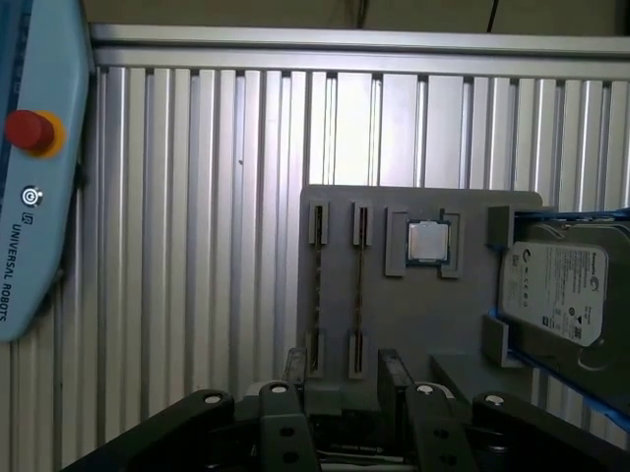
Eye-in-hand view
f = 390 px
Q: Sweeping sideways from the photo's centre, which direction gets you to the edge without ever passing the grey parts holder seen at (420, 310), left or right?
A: left
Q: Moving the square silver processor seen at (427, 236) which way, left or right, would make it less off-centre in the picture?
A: left
